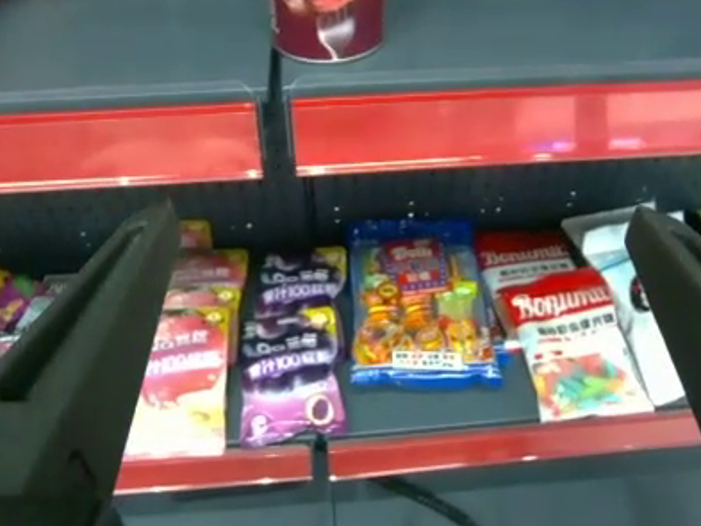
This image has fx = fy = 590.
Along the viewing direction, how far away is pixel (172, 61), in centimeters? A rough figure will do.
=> 33 cm.
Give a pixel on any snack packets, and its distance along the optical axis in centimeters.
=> (416, 305), 68 cm
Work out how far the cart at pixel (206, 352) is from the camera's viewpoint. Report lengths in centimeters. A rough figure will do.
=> I can't tell, because I don't see any cart.
